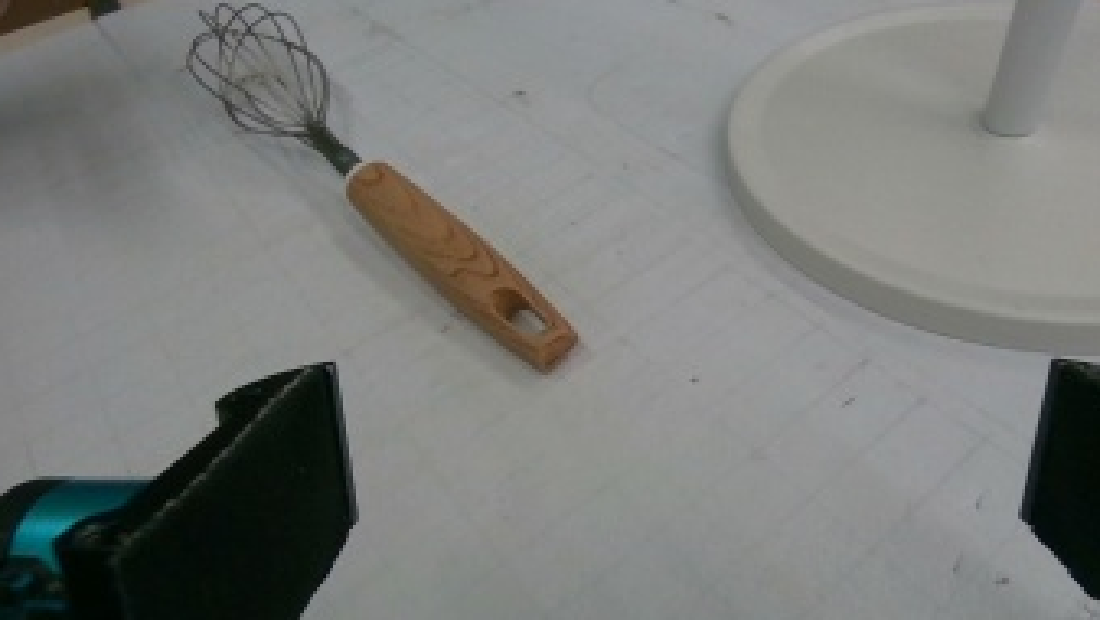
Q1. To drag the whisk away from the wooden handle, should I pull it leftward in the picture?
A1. yes

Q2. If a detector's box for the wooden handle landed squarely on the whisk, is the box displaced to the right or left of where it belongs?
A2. left

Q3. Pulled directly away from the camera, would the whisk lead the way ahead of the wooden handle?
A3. yes

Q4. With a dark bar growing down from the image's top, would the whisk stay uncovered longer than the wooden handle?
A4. no

